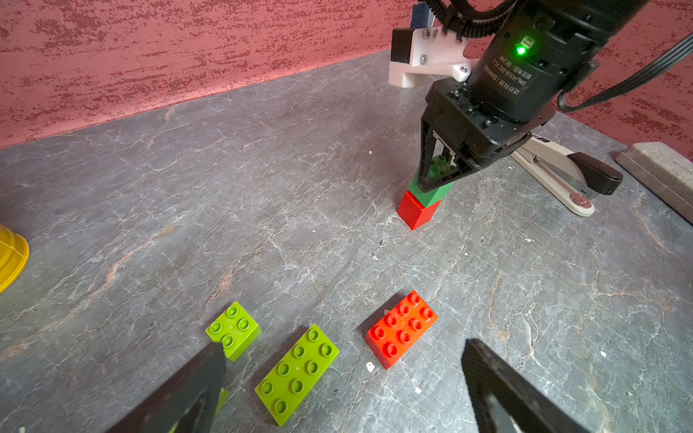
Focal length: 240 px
**Of the two objects the lime oblong brick at 296,374 and the lime square brick at 231,329, which is at the smaller distance from the gripper's fingertips?**
the lime oblong brick

**Relative to the line the gripper points along, is the red oblong brick at 401,329 more than 2 inches off? Reply YES or NO.**
YES

